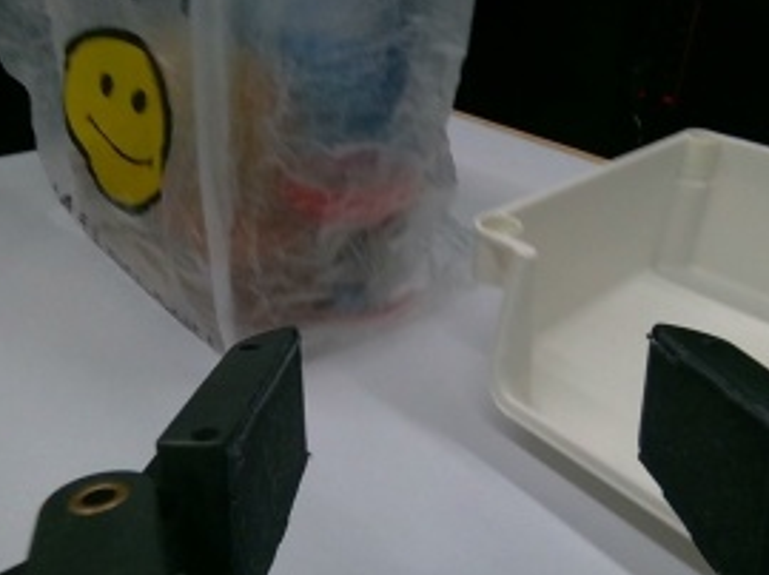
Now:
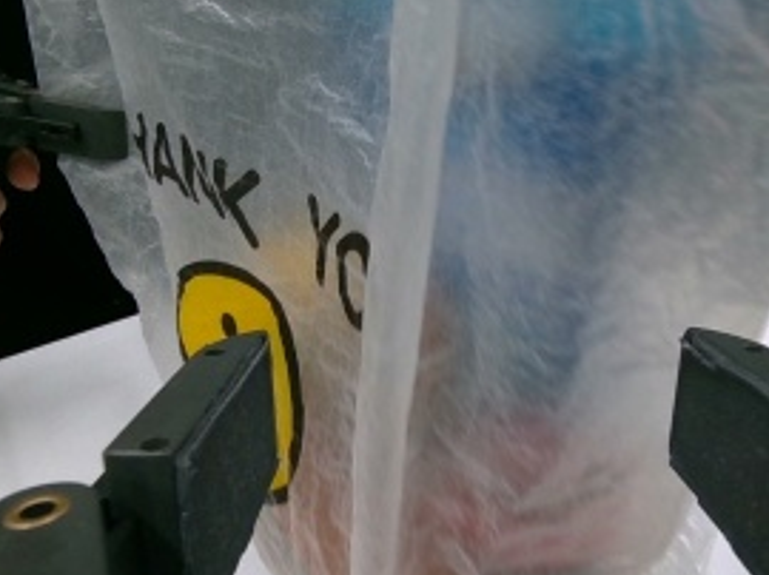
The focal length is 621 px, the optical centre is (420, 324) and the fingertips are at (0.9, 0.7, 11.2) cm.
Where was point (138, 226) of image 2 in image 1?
[31, 20]
